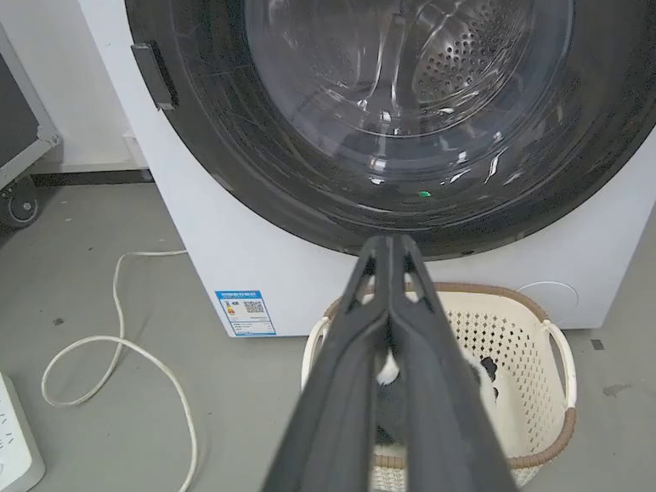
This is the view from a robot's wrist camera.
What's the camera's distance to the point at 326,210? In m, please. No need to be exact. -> 0.47 m
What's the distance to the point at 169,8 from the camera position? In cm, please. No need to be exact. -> 37 cm
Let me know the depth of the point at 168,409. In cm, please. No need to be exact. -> 68 cm
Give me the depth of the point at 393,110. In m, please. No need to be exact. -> 0.46 m
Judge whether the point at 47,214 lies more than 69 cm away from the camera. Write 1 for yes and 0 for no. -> 1
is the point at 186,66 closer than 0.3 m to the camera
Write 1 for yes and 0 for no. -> 0
